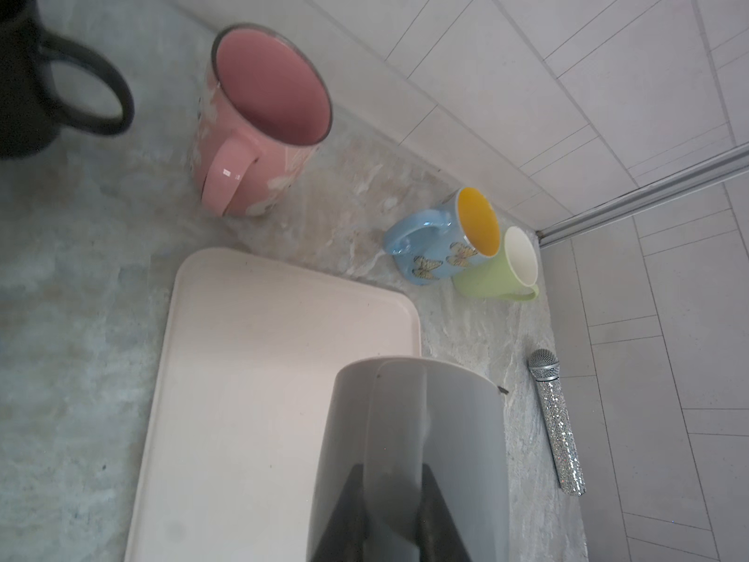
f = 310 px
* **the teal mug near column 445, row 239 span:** 135 millimeters
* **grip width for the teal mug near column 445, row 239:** 81 millimeters
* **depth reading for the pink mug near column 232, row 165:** 203 millimeters
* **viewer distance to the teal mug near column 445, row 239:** 347 millimeters
